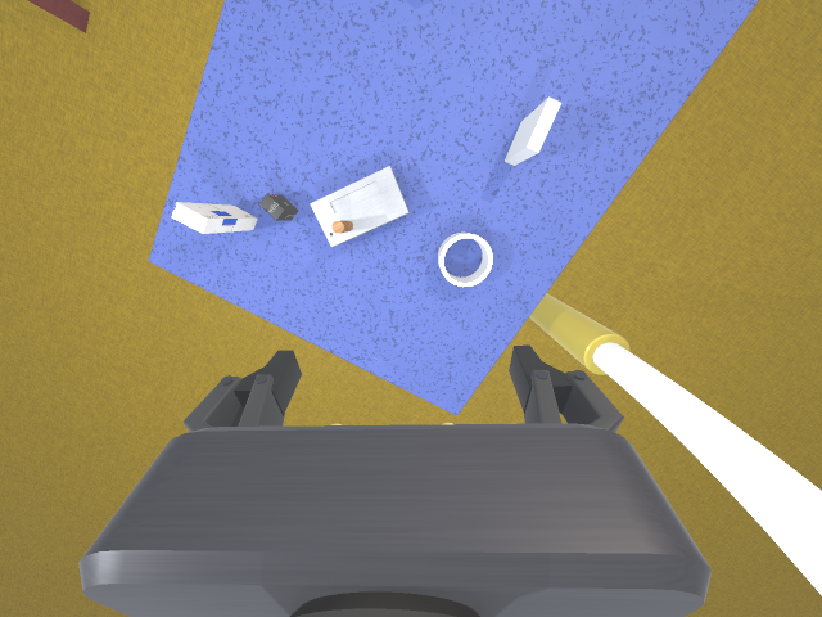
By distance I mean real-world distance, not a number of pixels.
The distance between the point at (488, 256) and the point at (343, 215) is 253 mm.
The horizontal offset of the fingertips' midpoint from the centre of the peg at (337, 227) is 119 mm.
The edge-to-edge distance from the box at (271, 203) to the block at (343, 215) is 38 mm.
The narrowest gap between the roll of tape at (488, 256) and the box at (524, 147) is 129 mm.
